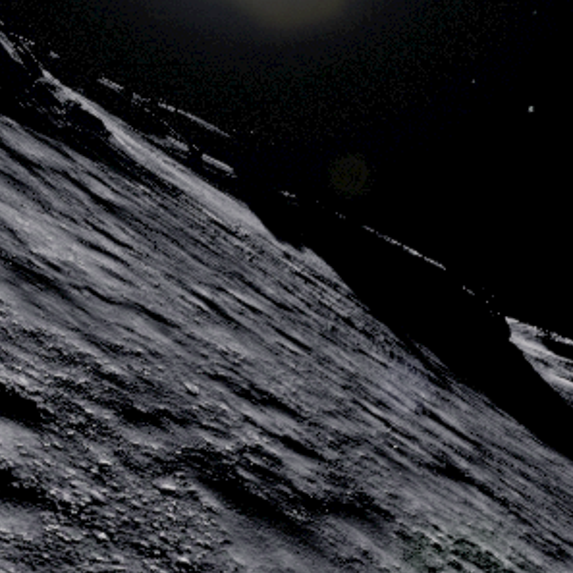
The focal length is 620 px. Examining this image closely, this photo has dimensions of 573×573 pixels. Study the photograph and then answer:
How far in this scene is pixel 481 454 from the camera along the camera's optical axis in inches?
531

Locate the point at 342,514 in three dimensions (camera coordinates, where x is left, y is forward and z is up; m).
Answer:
(-0.66, 6.93, -2.53)

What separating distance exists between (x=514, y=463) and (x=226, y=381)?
9.24 metres

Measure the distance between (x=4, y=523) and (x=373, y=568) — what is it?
356cm

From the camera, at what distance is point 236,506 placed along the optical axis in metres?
5.88

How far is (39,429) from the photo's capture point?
5.33 metres

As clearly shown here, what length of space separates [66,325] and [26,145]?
28.1ft

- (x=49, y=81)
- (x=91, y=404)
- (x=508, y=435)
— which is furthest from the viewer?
(x=49, y=81)

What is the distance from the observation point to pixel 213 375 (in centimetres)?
856

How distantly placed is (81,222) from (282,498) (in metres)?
7.23

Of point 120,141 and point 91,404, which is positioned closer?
point 91,404

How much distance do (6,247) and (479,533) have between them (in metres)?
7.58

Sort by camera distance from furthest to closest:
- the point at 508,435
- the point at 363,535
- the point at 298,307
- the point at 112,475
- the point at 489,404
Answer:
the point at 489,404, the point at 508,435, the point at 298,307, the point at 363,535, the point at 112,475

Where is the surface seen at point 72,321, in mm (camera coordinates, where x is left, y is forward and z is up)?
(2414, 7608, -397)

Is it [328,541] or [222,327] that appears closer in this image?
[328,541]

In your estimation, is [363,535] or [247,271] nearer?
[363,535]

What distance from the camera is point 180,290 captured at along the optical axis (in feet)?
37.7

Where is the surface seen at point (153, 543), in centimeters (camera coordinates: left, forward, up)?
(94, 480, -189)

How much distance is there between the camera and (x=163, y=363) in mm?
7963

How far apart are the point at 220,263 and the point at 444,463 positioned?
756 cm

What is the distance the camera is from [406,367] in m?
18.0

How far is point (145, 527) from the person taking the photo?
491cm

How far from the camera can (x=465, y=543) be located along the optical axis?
8.17 metres
